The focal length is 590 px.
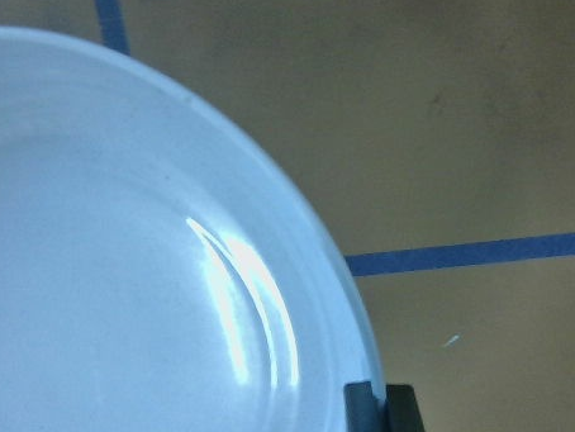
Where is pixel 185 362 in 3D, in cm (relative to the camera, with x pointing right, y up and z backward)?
(-3.3, -4.8, -19.4)

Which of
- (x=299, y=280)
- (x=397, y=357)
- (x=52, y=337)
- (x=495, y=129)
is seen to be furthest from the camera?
(x=397, y=357)

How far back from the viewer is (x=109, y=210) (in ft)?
0.610

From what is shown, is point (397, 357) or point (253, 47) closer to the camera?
point (253, 47)

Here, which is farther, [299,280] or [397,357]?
[397,357]

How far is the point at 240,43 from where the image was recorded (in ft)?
0.775

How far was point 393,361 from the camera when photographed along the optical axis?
259 mm

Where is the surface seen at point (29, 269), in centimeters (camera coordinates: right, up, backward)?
(-8.2, -1.7, -19.5)

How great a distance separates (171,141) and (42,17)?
11.4 centimetres

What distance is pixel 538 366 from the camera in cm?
25.1

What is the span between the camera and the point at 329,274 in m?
0.165

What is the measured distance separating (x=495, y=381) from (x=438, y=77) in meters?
0.135

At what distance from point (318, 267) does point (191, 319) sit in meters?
0.049

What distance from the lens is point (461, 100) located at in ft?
0.752

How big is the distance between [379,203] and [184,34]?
104 mm

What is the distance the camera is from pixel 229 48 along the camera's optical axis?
23.7 centimetres

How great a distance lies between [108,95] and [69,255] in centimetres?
5.5

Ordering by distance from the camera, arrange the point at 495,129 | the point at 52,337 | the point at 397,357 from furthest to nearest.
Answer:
1. the point at 397,357
2. the point at 495,129
3. the point at 52,337

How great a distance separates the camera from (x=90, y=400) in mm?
204

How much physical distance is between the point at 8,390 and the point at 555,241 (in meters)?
0.213

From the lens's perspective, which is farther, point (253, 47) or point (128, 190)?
point (253, 47)

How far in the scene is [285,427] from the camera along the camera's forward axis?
0.187m

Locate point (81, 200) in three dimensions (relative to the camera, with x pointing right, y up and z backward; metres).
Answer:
(-0.063, 0.005, -0.186)
